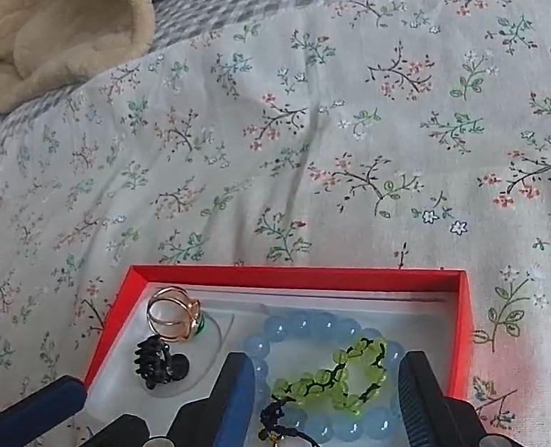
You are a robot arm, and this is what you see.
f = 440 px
Which is closest to the camera between pixel (x=225, y=53) and pixel (x=383, y=178)?
[a] pixel (x=225, y=53)
[b] pixel (x=383, y=178)
[b]
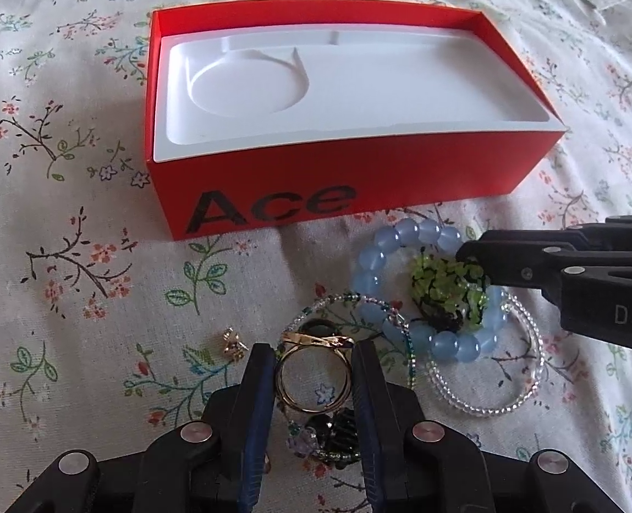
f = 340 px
Which is closest to the camera between pixel (x=369, y=189) and pixel (x=542, y=209)?
[a] pixel (x=542, y=209)
[b] pixel (x=369, y=189)
[b]
